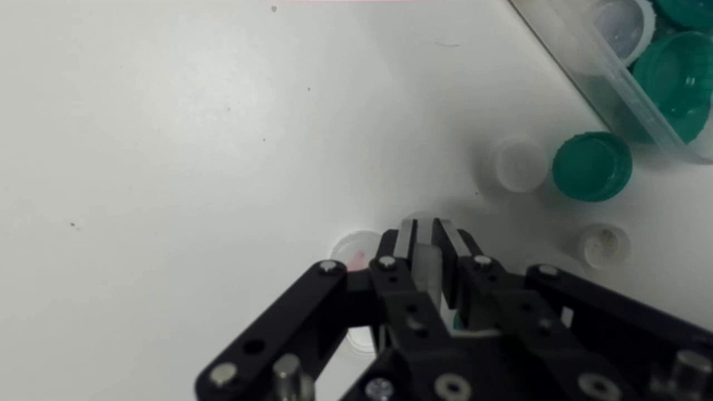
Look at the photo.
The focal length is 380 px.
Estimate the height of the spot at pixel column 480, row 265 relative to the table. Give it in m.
0.104
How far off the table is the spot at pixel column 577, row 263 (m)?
0.000
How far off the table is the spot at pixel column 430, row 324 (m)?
0.138
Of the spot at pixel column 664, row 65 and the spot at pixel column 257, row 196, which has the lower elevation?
spot at pixel column 257, row 196
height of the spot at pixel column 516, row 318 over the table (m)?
0.137
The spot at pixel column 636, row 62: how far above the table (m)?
0.033
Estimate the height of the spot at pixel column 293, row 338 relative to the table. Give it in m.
0.135
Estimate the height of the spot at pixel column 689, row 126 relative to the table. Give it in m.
0.025
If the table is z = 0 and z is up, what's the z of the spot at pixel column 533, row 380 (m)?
0.151
